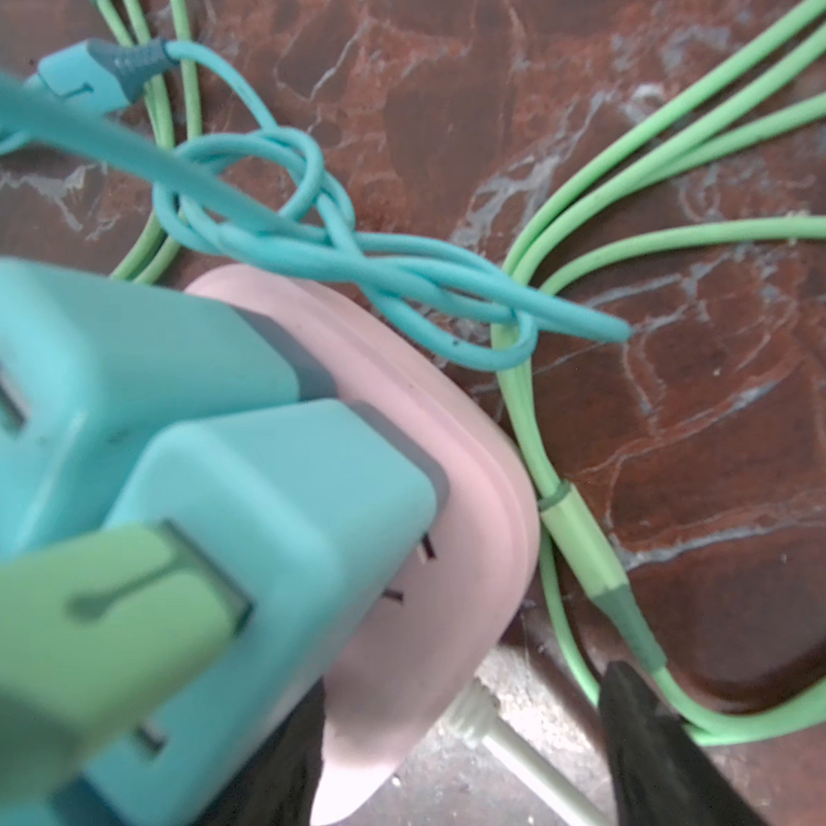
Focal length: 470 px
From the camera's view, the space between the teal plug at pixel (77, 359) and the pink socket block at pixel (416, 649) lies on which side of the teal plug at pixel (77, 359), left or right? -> right
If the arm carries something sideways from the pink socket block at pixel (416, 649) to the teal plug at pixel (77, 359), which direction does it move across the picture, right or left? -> left
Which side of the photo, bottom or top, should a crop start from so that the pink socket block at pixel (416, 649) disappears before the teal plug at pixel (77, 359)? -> bottom
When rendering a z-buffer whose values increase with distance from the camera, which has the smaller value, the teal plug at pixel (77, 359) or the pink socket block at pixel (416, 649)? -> the teal plug
